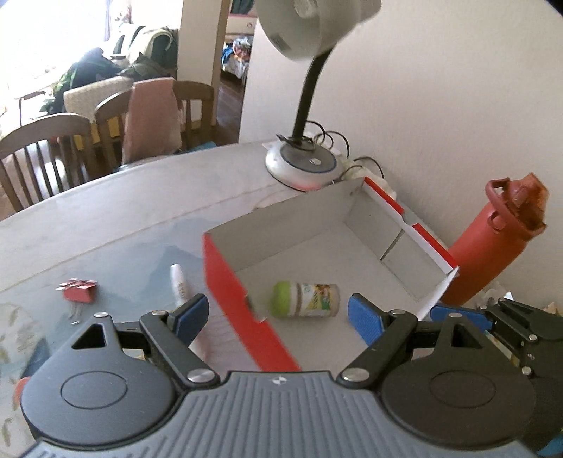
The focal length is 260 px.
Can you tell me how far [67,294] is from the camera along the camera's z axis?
263 mm

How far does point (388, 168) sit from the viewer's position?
61.0 cm

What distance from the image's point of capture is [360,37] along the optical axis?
50.3 centimetres

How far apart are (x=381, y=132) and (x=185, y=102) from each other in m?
0.70

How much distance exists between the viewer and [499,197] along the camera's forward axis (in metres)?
0.24

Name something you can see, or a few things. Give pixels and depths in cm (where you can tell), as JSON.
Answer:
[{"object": "gooseneck desk lamp", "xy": [303, 105], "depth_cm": 48.4}, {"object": "red water bottle", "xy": [493, 243]}]

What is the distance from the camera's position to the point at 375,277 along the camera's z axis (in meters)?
0.40

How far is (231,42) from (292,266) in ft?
12.39

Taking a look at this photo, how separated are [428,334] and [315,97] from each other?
771 millimetres

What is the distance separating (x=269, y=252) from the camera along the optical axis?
375 mm

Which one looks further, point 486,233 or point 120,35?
point 120,35

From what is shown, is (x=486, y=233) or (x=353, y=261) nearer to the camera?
(x=486, y=233)

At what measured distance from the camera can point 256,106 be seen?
0.95 meters

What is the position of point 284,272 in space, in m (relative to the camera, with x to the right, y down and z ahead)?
(0.008, 0.054, 0.373)

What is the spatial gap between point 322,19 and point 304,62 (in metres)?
0.58

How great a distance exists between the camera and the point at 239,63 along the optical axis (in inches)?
106.42

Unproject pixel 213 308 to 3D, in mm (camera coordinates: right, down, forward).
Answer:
(-83, 94, 319)

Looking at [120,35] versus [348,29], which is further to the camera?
[120,35]
